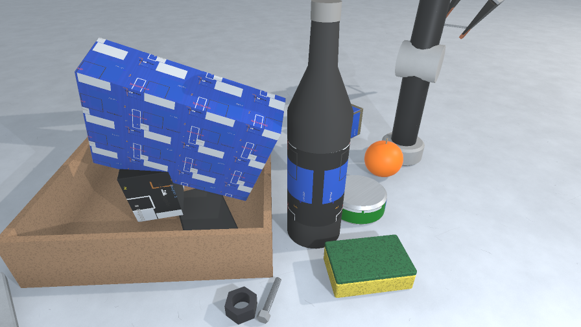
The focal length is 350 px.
The vector from the sponge near (368, 266) to the nut near (239, 298) has a length of 0.153 metres.
Going straight from the bolt near (264, 312) to the box near (176, 120) covers 0.226 metres.
Seen from the camera, the sponge near (368, 266) lies at a depth of 0.406 metres.
The camera sees the point at (329, 84) at a depth of 0.363 metres.
